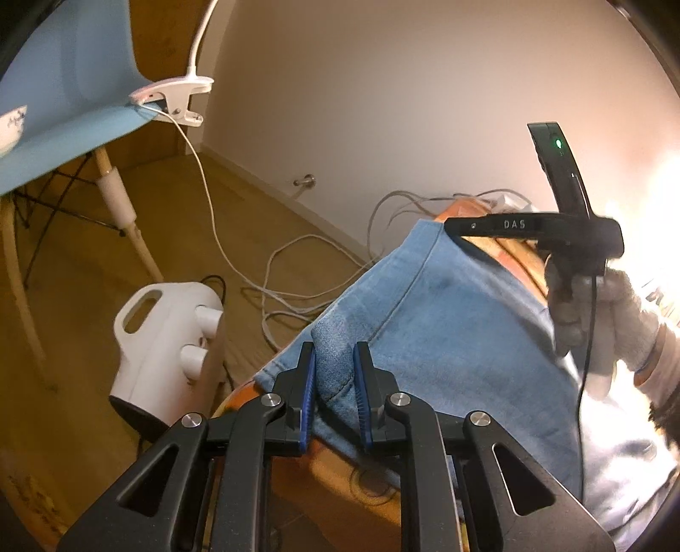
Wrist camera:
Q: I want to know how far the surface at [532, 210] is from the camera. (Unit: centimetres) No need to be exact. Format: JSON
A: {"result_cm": 40}
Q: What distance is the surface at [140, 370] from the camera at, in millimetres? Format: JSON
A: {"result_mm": 183}
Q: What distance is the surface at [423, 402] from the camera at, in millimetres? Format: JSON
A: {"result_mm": 75}
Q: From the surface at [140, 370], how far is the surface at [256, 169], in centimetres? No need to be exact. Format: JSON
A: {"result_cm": 93}
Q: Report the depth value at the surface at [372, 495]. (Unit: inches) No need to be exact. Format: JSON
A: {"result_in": 3}
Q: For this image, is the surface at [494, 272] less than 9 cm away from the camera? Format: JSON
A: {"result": false}
